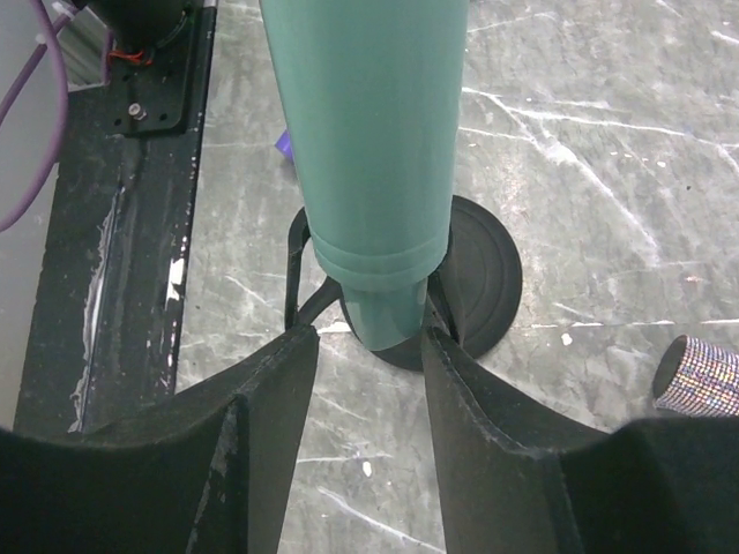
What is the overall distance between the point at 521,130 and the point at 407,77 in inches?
10.80

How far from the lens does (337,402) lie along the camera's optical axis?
1.039 ft

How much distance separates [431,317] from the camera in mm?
159

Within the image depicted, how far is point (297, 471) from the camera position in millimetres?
311

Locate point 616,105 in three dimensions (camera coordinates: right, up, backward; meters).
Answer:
(0.164, 0.114, -0.326)

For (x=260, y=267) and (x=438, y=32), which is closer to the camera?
(x=438, y=32)

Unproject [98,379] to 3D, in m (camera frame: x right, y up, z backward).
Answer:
(-0.189, -0.071, -0.353)

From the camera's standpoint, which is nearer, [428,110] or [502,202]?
[428,110]

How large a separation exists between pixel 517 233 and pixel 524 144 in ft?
0.207

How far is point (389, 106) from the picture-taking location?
0.295 feet

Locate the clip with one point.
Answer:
(297, 271)

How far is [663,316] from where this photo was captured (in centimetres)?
28.9

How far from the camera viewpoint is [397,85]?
0.087 meters

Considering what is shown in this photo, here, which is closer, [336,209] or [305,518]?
[336,209]

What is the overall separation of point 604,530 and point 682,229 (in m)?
0.319

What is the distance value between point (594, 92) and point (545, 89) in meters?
0.032

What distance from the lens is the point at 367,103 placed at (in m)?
0.089

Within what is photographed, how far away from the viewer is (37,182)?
1.334ft
